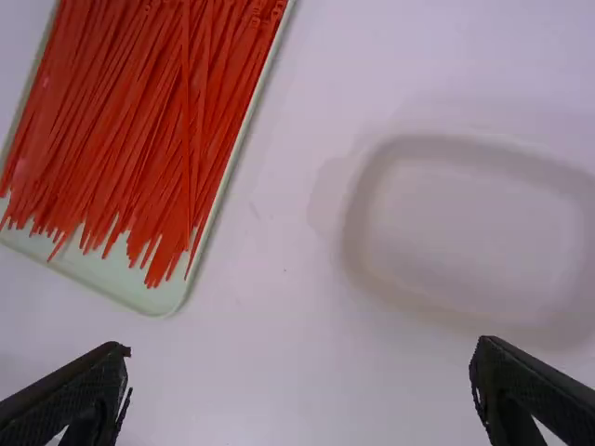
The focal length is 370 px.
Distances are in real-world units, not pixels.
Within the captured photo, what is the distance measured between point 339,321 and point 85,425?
0.24 meters

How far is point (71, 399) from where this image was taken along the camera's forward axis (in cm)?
7.3

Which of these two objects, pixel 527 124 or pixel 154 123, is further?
pixel 154 123

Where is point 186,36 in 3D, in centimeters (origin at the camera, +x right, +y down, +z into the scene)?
(-10.7, -18.1, 34.4)

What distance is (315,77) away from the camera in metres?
0.33

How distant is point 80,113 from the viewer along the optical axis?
0.37 meters

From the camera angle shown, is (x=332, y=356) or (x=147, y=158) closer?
(x=332, y=356)

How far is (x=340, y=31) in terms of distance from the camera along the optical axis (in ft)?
1.06

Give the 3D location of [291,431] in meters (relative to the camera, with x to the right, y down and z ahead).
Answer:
(-0.006, 0.173, 0.306)

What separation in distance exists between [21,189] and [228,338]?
10.94 inches

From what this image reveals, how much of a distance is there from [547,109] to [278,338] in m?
0.28

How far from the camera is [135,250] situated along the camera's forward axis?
35.3cm

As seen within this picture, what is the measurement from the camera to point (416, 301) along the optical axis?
0.29 metres

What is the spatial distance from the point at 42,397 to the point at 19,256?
0.41m

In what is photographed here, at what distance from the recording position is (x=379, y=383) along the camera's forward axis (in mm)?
292

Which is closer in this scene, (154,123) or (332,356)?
(332,356)

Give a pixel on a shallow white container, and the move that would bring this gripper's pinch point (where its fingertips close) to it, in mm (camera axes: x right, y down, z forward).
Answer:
[474, 223], offset (137, -38, 189)

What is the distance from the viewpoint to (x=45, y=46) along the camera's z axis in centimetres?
39.3
